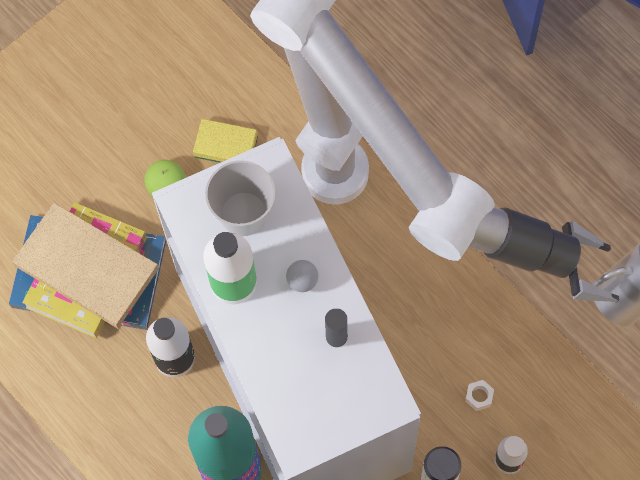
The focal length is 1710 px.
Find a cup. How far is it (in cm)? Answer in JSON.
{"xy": [240, 196], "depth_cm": 230.8}
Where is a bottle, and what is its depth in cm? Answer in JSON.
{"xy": [230, 268], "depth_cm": 214.7}
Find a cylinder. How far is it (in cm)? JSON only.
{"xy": [336, 327], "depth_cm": 216.5}
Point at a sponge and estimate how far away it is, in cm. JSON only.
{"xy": [223, 140], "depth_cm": 268.3}
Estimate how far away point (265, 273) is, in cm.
227.5
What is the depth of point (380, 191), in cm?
267.8
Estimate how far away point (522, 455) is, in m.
2.457
